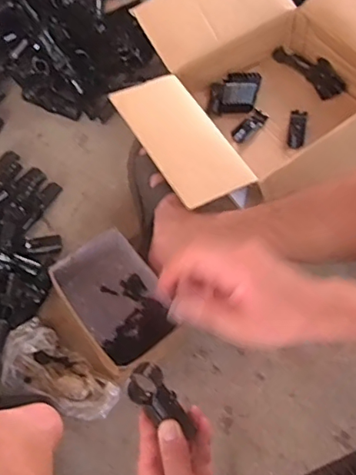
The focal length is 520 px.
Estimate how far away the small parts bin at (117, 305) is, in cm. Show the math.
Edges: (77, 249), (158, 359)
Real span ≈ 22.1 cm
Span in pixels = √((158 − 77)² + (359 − 249)²) = 137 px
Depth = focal length × real span / span in pixels = 520 × 22.1 / 137 = 83.9 cm
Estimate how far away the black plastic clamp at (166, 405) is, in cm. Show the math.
Edges: (141, 363), (189, 440)
Real span ≈ 8.8 cm
Span in pixels = √((189 − 141)² + (440 − 363)²) = 91 px
Depth = focal length × real span / span in pixels = 520 × 8.8 / 91 = 50.3 cm
